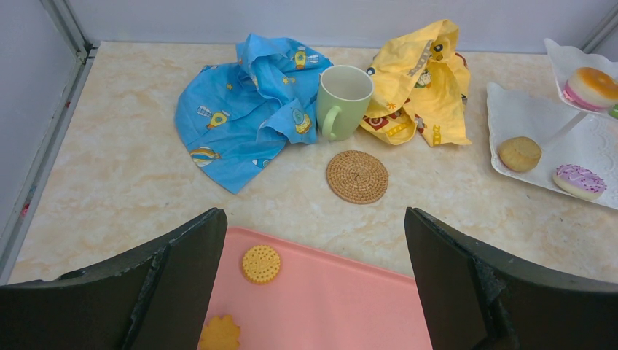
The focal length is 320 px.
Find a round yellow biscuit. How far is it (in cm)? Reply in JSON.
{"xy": [260, 259], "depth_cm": 39.1}
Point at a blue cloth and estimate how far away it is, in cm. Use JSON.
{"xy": [245, 109], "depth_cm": 52.5}
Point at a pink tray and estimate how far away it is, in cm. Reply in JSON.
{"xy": [335, 304], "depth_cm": 38.0}
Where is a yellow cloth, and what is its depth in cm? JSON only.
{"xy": [419, 73], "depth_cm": 53.4}
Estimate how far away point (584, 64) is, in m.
0.511
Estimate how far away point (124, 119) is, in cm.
50.5
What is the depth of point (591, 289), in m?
0.054
